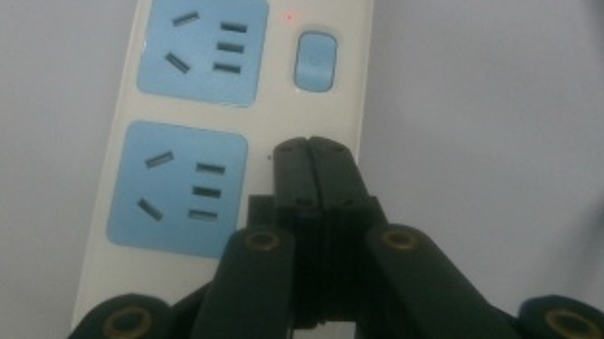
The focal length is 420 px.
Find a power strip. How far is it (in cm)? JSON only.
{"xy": [247, 66], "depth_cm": 12.1}
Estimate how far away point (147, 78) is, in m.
0.119
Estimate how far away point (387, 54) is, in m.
0.155
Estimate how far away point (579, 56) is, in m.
0.158
